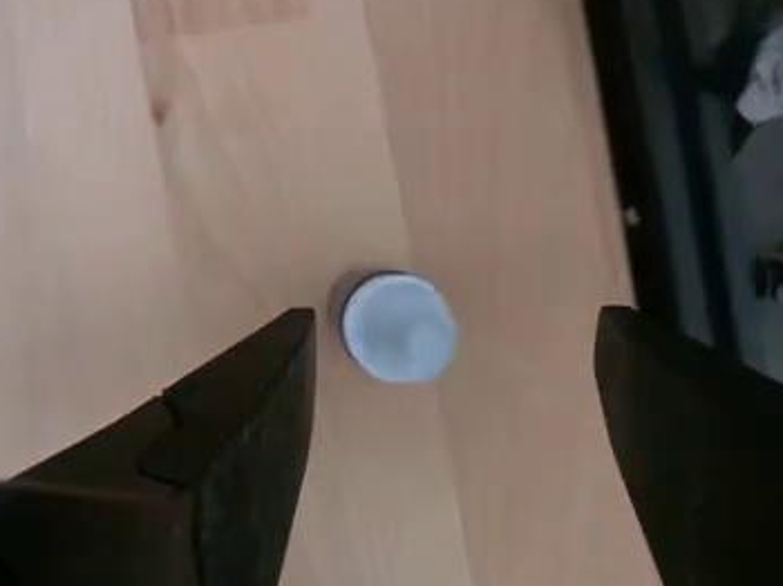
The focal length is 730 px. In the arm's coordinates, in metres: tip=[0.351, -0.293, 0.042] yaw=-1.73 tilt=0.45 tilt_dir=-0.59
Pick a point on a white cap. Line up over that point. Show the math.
White cap: at (399, 327)
Spot straight below the gripper: (393, 325)
Error right in the picture: about 0.001 m
Error up in the picture: about -0.001 m
Picture right, in the arm's axes = (cos(yaw), sin(yaw)) = (cos(-1.73), sin(-1.73)) = (-0.159, -0.987)
Picture up, in the arm's axes = (-sin(yaw), cos(yaw)) = (0.987, -0.159)
Move = error right * picture right + error up * picture up = 0.001 * (-0.159, -0.987) + (-0.001) * (0.987, -0.159) = (-0.001, -0.001) m
Target = tip + move = (0.351, -0.293) + (-0.001, -0.001) = (0.350, -0.294) m
Distance to move = sqrt((-0.001)^2 + (-0.001)^2) = 0.001 m
Lined up before the move (within 0.02 m)? 0.001 < 0.02, so yes
